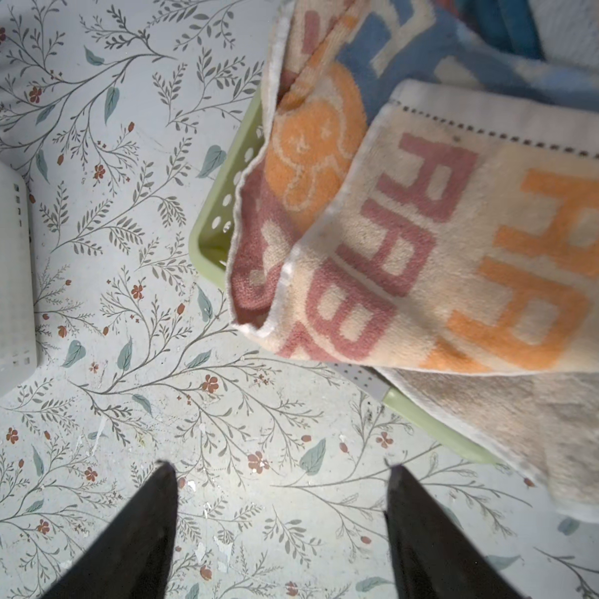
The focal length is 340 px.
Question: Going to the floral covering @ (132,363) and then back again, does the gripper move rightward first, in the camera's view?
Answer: No

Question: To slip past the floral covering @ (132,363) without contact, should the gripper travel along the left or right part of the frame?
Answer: Right

